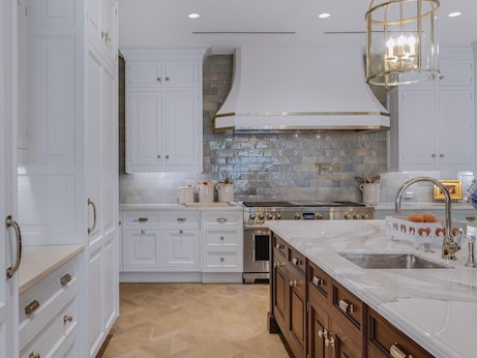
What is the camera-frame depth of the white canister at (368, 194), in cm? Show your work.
Edge pixels: (371, 182), (371, 204)
True size across the view: about 27.7 cm
Apparent size = 204 - 182 = 22 px
Focal length: about 370 px
Depth = focal length * true size / apparent size = 370 * 27.7 / 22 = 465.9 cm
